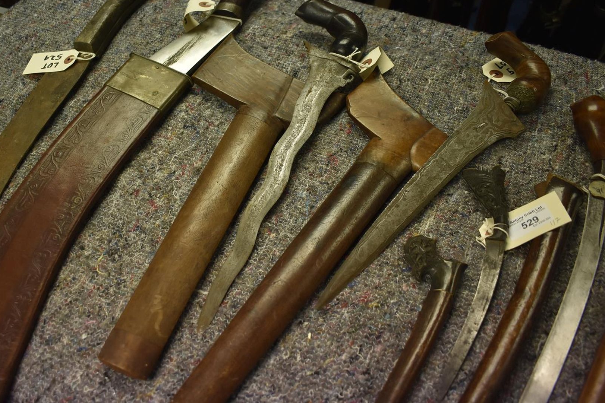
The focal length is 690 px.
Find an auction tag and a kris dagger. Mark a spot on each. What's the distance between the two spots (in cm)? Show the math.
Auction tag: pixel (530, 221), depth ~ 63.2 cm
Kris dagger: pixel (295, 134), depth ~ 70.9 cm
Difference in the image plane ~ 22.5 cm
Depth difference = 70.9 - 63.2 = 7.7 cm
Straight-line distance = sqrt(difference in the image plane**2 + depth difference**2) = sqrt(22.5**2 + 7.7**2) = 23.8 cm
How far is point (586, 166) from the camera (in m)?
0.690
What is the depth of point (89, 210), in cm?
71.1
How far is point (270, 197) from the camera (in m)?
0.683
